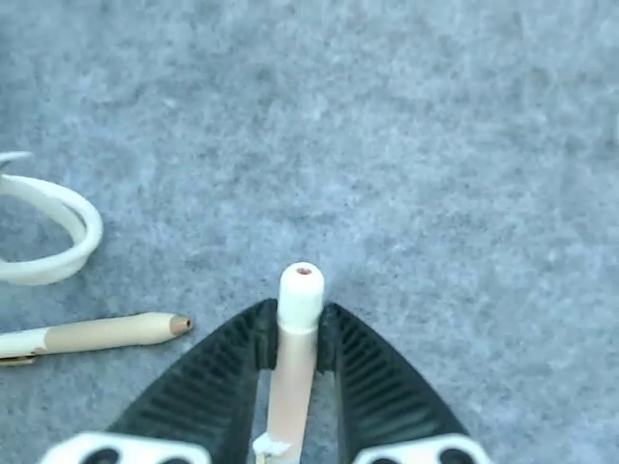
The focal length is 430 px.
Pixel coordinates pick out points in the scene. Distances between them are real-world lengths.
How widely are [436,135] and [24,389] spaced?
0.234 m

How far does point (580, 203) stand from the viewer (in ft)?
0.553

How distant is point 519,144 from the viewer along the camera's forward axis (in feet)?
0.554

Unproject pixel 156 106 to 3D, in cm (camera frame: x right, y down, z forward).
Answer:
(-7.1, -5.4, 18.9)

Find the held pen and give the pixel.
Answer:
(301, 291)

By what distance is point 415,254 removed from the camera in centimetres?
18.1

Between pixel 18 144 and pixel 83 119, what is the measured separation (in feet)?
0.119

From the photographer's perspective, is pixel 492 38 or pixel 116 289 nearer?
pixel 492 38

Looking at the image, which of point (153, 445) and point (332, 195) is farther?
point (332, 195)

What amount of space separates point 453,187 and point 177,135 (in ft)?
0.388

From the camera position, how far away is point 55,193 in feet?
0.618

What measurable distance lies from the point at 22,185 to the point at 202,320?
94 mm

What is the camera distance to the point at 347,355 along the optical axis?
0.107 m

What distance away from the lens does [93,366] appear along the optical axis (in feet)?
0.698

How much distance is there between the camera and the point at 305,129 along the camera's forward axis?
18.1 cm

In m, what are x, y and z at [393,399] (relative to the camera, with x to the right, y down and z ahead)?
(0.015, 0.035, 0.090)

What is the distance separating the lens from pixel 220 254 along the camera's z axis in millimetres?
195

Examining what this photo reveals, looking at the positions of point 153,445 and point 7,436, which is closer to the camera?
point 153,445
